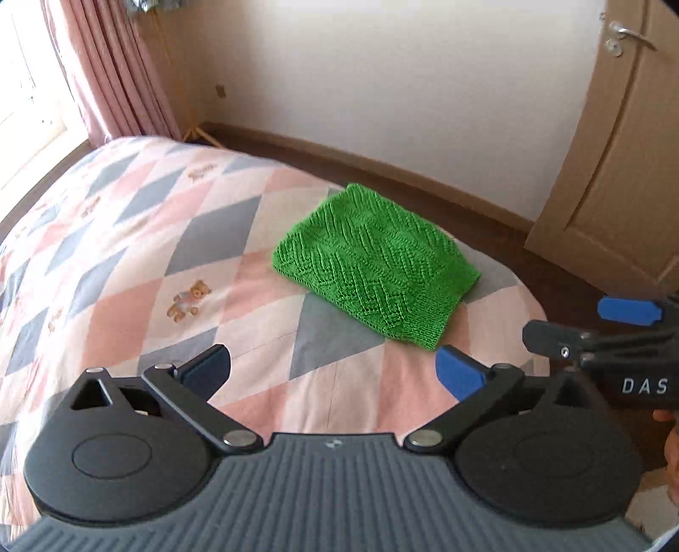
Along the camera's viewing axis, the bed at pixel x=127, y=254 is 22 in out.
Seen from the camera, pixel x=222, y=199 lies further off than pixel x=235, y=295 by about 4 in.
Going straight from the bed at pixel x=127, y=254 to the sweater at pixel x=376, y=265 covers 20 in.
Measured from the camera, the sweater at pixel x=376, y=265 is 18 in away.
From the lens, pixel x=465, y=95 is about 40 in away.
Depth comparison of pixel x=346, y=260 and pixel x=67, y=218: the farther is pixel x=67, y=218.
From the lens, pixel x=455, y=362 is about 5 in away.
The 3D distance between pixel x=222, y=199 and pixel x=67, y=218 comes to 24 in.
